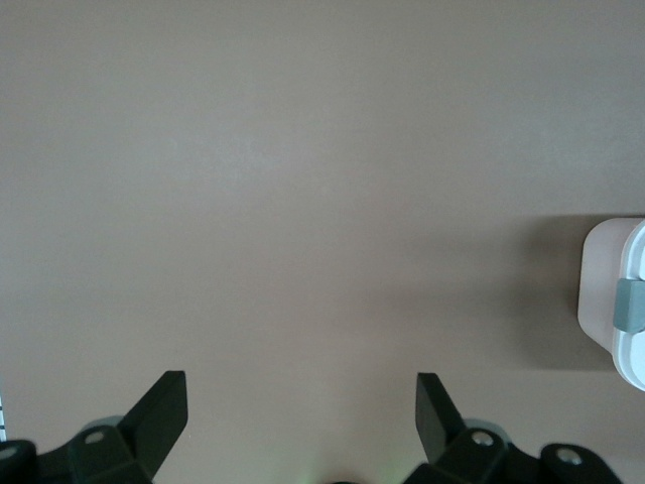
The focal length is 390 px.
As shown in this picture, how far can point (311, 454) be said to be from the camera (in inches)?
27.50

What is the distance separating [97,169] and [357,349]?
53.5 centimetres

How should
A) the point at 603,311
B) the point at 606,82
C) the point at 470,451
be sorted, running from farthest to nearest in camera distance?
the point at 606,82
the point at 603,311
the point at 470,451

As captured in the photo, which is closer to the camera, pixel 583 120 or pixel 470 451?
pixel 470 451

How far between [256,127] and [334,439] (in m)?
0.552

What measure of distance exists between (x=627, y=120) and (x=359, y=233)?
1.447ft

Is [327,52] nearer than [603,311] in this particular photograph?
No

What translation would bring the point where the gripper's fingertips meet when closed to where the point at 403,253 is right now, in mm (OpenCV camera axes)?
(138, -50, 475)

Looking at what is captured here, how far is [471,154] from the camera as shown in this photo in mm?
611

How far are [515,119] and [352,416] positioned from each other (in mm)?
560

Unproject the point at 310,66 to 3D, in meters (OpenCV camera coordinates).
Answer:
(-0.023, -0.282, 0.609)

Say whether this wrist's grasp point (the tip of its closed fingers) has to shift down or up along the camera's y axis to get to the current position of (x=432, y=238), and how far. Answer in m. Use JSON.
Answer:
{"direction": "up", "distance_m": 0.075}

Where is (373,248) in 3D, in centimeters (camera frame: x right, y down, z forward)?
(7.8, 0.4, 64.1)

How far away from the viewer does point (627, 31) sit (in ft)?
1.880

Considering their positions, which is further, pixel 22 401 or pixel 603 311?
pixel 22 401

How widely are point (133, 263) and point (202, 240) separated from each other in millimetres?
131

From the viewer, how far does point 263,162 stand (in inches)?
24.97

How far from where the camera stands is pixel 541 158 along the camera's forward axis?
0.605 m

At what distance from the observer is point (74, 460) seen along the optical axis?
0.097m

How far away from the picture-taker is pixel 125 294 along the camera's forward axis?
681 mm

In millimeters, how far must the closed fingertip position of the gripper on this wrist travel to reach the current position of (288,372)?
542

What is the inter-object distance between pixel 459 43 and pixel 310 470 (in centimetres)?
75.9

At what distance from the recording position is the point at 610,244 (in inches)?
20.67

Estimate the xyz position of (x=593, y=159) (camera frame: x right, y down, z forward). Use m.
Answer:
(0.414, -0.134, 0.600)

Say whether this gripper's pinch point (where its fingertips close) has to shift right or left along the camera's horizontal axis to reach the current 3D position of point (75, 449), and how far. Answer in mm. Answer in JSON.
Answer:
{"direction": "left", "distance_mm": 55}

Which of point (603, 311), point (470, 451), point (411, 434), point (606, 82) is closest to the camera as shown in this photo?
point (470, 451)

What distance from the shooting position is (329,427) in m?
0.689
